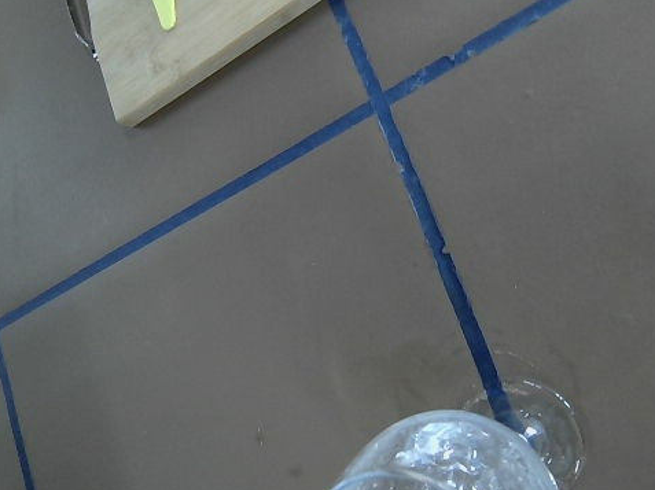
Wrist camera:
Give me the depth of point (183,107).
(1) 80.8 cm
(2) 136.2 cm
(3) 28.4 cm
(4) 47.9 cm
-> (4) 47.9 cm
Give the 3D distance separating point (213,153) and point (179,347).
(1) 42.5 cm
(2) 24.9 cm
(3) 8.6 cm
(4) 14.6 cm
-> (4) 14.6 cm
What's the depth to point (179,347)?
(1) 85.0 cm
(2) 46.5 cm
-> (2) 46.5 cm
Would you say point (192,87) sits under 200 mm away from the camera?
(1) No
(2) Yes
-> (1) No
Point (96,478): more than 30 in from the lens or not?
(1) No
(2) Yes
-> (1) No
